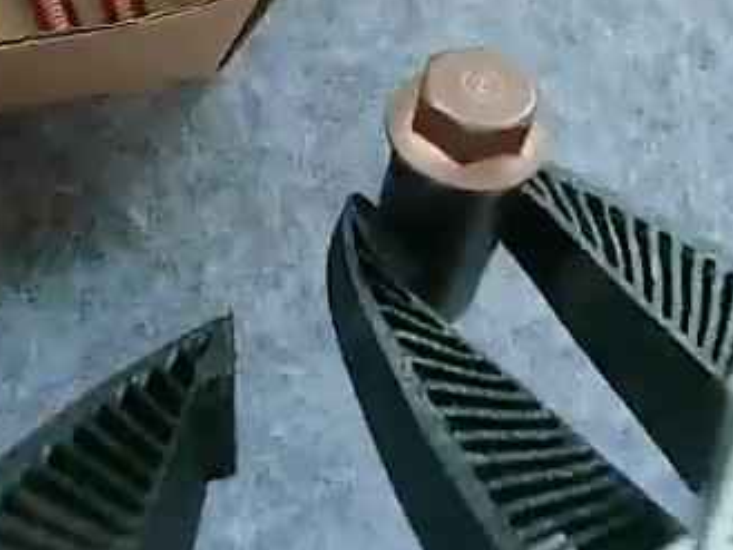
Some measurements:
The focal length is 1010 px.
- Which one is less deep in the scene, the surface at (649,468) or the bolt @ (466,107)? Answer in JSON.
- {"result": "bolt @ (466,107)"}
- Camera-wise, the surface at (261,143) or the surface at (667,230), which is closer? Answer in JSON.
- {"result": "surface at (667,230)"}
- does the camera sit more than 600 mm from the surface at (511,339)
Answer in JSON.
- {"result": false}
